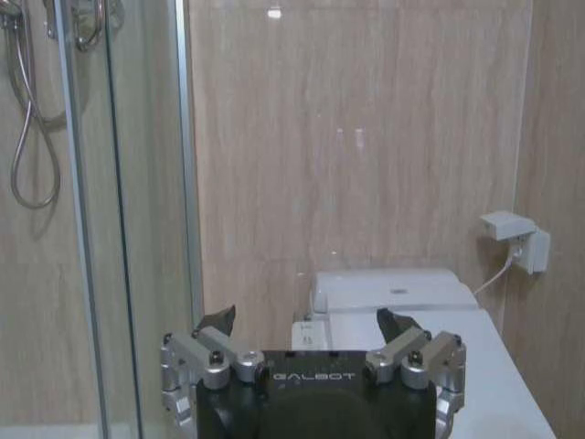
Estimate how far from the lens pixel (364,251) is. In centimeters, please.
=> Looks like 104 cm.
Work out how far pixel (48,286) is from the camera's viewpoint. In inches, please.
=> Somewhere near 40 in.
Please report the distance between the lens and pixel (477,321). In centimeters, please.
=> Pixel (477,321) sits about 69 cm away.
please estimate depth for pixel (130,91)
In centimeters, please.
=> Close to 67 cm.
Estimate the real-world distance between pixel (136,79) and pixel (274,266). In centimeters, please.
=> Roughly 58 cm.
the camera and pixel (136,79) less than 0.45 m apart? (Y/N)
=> N.
